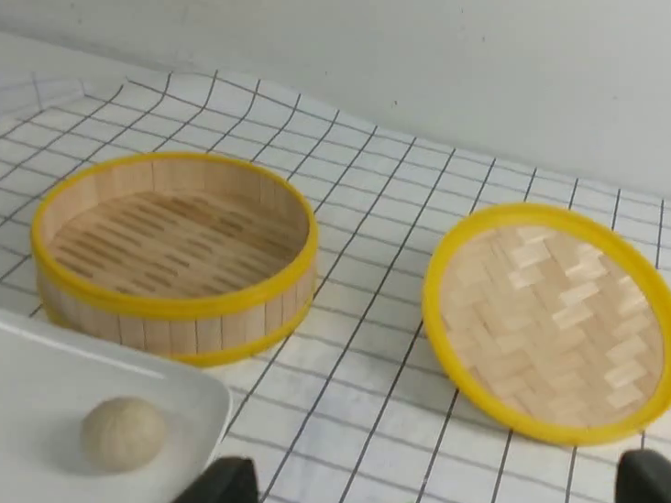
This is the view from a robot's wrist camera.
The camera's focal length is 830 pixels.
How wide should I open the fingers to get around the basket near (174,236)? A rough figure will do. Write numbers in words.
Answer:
nine inches
